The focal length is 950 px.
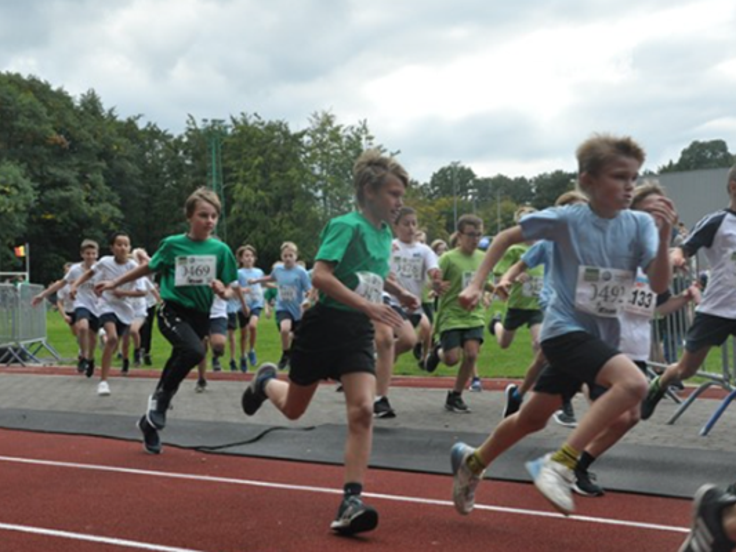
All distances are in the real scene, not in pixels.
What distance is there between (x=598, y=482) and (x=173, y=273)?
3.63 m

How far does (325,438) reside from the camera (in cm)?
752

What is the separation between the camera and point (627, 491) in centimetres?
559

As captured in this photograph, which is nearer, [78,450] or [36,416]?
[78,450]

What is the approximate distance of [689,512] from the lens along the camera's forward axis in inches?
202

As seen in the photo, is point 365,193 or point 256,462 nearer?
point 365,193

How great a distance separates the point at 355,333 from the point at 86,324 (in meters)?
9.45

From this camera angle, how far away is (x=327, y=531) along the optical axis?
472 cm

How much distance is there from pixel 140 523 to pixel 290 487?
1131mm

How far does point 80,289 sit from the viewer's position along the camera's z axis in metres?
13.5

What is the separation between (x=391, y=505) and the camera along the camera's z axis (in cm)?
534

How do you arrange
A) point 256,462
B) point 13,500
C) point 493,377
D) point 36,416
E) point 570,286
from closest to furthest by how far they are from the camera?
point 570,286
point 13,500
point 256,462
point 36,416
point 493,377

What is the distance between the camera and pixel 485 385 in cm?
1153

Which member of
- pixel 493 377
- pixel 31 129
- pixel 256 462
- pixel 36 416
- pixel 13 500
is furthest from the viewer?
pixel 31 129

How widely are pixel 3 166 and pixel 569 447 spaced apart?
54498mm

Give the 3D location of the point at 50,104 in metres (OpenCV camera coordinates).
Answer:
(-20.89, -11.31, 61.97)

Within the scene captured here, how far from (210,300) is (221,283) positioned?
1.08 ft

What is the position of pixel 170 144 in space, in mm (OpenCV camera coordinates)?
(-14985, -10007, 71634)

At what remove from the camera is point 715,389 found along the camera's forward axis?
35.5 ft

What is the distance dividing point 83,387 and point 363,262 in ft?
27.3

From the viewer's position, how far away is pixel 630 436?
752cm

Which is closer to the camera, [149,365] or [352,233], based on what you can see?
[352,233]

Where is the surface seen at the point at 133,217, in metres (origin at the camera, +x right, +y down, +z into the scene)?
(-17.21, -4.30, 69.16)
